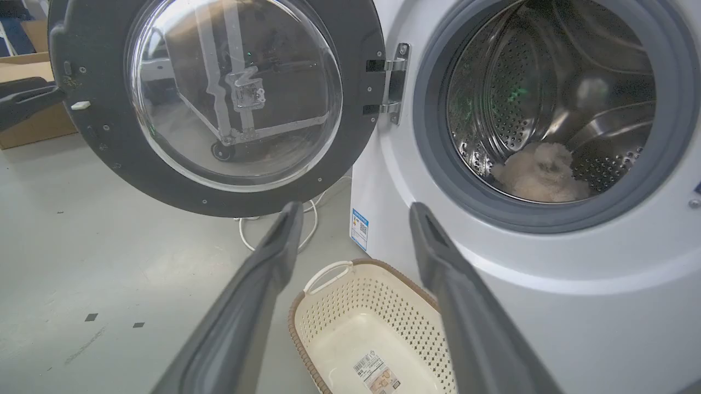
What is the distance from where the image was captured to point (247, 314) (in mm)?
65

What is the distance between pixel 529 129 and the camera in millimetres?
675

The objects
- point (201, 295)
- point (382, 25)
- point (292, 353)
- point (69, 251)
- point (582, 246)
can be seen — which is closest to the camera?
point (582, 246)

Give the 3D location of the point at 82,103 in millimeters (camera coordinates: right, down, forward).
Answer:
(-344, -120, 332)

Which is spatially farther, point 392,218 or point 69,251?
point 69,251

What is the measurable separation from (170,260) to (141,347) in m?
0.26

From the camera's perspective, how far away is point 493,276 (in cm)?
43.0

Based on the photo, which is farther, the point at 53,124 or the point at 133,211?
the point at 53,124

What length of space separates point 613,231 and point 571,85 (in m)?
0.44

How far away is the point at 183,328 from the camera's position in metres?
0.59

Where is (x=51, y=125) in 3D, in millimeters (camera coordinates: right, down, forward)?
(-1632, -387, 1387)

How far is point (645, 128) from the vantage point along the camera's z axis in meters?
0.49

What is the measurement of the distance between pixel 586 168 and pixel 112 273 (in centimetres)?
120.4

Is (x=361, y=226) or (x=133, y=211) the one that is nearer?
(x=361, y=226)

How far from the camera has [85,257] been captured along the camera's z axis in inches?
29.33

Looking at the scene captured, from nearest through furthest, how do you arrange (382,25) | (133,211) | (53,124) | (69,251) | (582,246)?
1. (582,246)
2. (382,25)
3. (69,251)
4. (133,211)
5. (53,124)

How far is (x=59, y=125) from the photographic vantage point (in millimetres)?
1414

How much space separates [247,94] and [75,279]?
2.507 feet

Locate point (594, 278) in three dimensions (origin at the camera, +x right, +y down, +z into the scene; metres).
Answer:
(0.313, 0.106, 0.325)

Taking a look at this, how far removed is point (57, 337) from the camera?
21.74 inches

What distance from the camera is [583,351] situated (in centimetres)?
34.5

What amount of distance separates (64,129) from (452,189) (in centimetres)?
205.4

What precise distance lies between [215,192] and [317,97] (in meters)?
0.25
